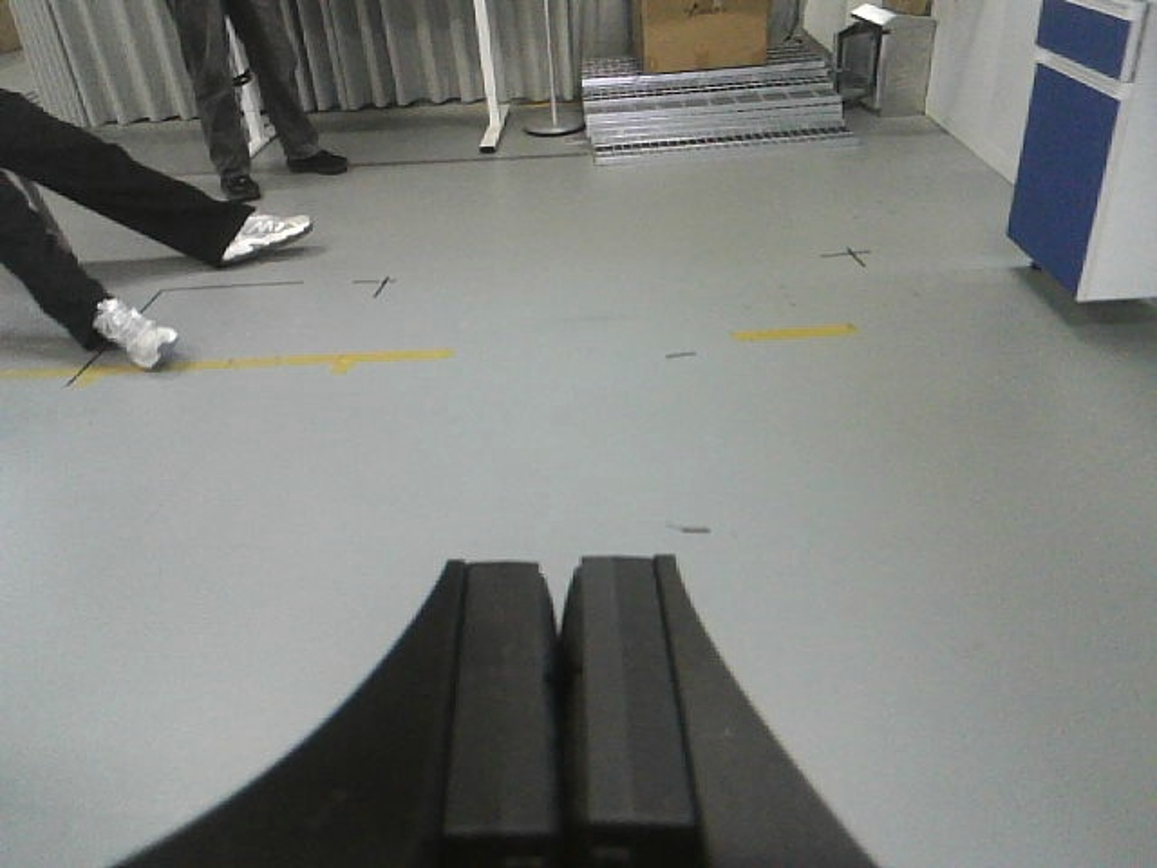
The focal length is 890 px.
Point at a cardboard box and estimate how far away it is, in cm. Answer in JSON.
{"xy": [680, 35], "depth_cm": 338.1}
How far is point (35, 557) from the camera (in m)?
1.542
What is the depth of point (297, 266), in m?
2.602
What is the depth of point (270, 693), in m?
1.244
